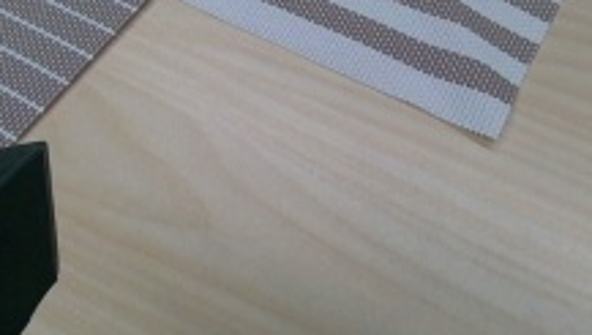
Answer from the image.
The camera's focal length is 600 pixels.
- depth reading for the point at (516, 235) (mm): 178
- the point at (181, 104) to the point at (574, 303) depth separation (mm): 29
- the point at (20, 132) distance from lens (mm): 191
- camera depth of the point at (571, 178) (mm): 187
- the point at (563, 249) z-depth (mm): 176
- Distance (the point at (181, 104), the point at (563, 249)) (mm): 127
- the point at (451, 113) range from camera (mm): 197
